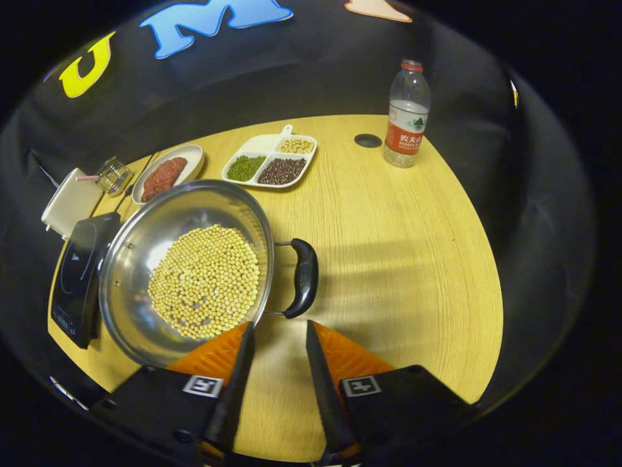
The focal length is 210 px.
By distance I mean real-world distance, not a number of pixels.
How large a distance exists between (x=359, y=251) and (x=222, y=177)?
271mm

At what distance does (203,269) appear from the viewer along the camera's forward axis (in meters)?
0.241

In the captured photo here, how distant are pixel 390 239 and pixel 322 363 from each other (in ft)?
0.662

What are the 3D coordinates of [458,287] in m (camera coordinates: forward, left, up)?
(0.205, -0.188, -0.072)

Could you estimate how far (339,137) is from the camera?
392 mm

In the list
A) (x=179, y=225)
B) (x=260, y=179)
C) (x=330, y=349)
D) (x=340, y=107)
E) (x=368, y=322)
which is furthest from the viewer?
(x=340, y=107)

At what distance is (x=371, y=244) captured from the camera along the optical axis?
0.829 feet

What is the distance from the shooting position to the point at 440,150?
486 mm

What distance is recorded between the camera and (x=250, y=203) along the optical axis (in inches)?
8.25

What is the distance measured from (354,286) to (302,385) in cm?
14.0

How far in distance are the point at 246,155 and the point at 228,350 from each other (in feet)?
1.277

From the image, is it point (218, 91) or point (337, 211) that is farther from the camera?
point (218, 91)

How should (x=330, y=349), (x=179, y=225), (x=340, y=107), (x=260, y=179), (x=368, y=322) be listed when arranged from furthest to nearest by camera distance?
(x=340, y=107), (x=260, y=179), (x=179, y=225), (x=368, y=322), (x=330, y=349)

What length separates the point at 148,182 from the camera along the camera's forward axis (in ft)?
1.237

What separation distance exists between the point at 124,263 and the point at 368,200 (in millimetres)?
378

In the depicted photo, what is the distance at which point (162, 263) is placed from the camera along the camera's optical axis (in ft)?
0.808

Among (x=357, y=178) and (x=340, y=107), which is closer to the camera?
(x=357, y=178)

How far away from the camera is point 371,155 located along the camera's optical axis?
1.140 ft

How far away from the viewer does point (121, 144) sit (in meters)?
0.439

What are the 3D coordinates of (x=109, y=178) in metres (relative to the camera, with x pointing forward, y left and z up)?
(0.365, 0.568, 0.190)

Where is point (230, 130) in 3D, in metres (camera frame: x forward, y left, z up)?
(0.493, 0.218, 0.338)

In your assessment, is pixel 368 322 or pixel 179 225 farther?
pixel 179 225

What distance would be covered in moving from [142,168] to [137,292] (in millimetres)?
519
